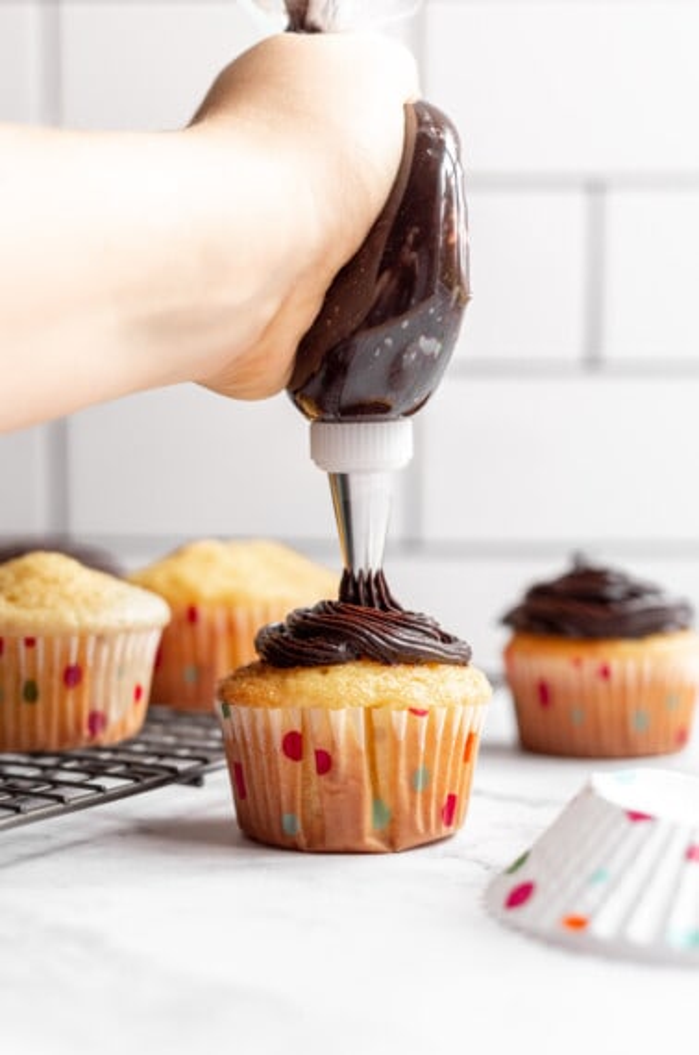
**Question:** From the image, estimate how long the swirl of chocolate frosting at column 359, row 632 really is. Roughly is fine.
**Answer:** 5 cm.

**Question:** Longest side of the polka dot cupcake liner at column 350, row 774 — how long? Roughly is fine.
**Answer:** 6 cm.

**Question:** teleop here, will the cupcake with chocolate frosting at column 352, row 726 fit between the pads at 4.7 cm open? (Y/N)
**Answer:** N.

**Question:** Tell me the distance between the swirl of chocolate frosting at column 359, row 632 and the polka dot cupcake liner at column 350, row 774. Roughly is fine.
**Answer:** 4 cm.

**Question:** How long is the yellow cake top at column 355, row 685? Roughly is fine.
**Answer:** 7 cm.

